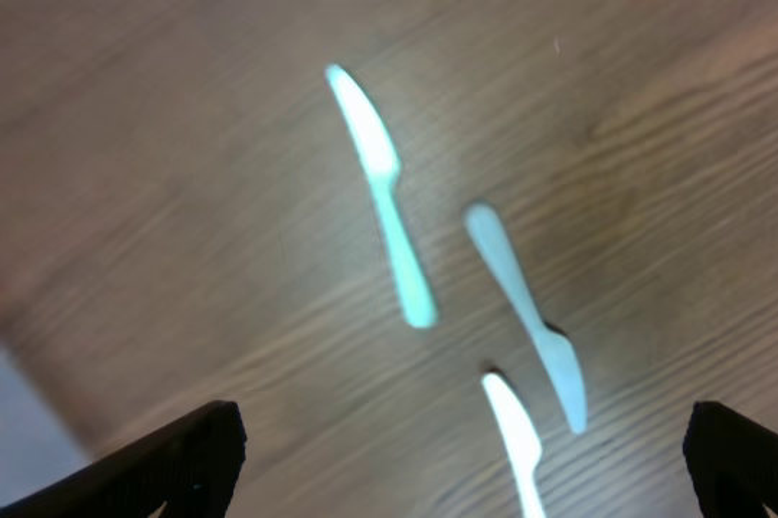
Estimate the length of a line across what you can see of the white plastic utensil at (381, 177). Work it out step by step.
True size ≈ 17.0 cm
Edges: (349, 76), (429, 325)
Size in the image = √((429 − 349)² + (325 − 76)²) = 262 px
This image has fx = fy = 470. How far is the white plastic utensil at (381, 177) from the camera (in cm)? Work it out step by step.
Distance from the camera = focal length × true size ÷ size in the image = 470 × 17.0 ÷ 262 = 30.5 cm
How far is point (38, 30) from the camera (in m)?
0.296
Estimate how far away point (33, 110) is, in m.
0.302
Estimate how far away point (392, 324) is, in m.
0.318
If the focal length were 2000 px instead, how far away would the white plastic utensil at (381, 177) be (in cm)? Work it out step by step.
Distance from the camera = focal length × true size ÷ size in the image = 2000 × 17.0 ÷ 262 = 129.8 cm
